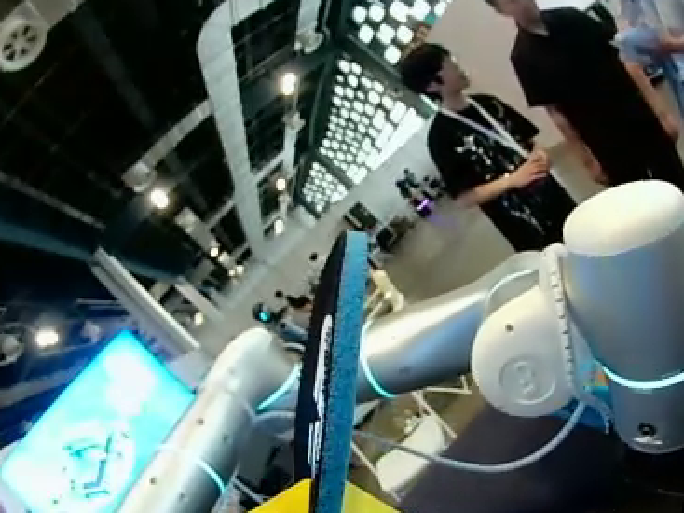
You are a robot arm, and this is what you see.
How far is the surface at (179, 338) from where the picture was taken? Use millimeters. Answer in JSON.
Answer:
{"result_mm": 5769}
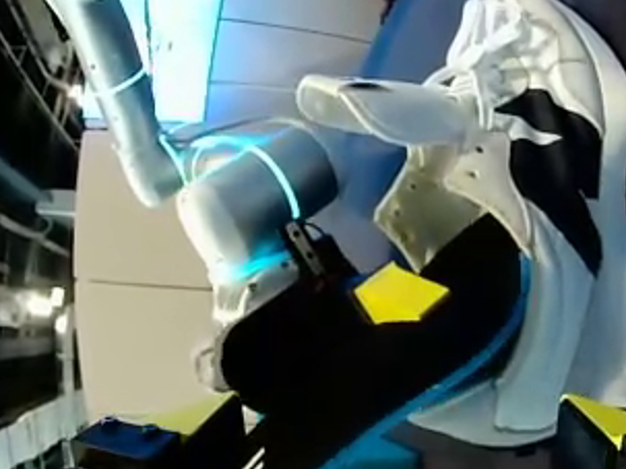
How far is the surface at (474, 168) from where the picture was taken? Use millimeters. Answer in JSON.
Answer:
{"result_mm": 180}
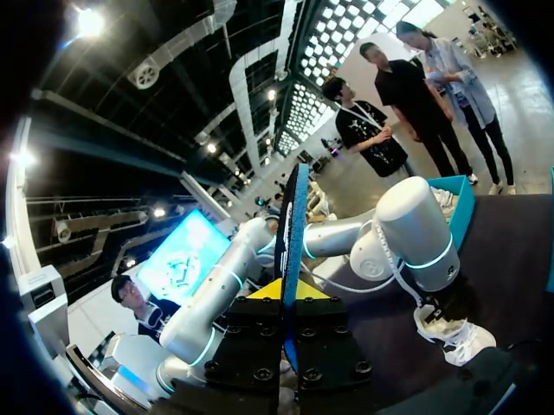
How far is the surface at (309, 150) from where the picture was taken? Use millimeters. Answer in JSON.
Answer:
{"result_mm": 7306}
